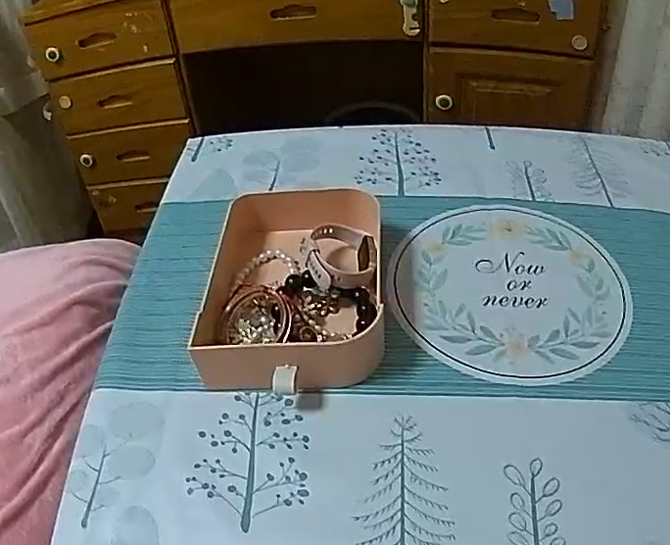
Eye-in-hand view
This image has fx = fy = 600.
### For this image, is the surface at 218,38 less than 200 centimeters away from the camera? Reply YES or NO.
YES

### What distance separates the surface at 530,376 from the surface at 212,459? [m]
Around 0.23 meters, point to point.

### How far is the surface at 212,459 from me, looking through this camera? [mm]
389 millimeters or so.

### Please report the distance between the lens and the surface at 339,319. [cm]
About 47 centimeters.

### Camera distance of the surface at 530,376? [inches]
Around 16 inches.

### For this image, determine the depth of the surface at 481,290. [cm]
Roughly 48 centimeters.

